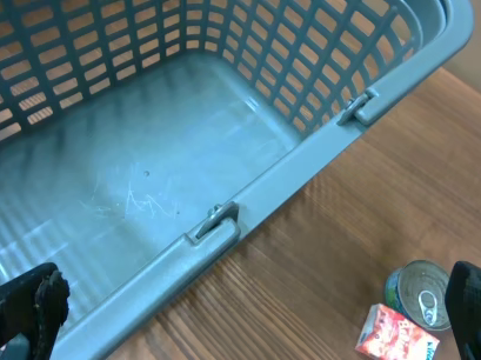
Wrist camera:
Which way the red packet at pixel 393,340 moves to reach the basket at pixel 134,78, left or right in the image: left.
As viewed by the camera, the can at pixel 416,282 sits, relative to the gripper fingers, on the right.
Vertical direction in the photo, the can at pixel 416,282 to the basket at pixel 134,78: up.
Along the image's vertical axis, the red packet at pixel 393,340 is displaced from the basket at pixel 134,78 in this direction: down.
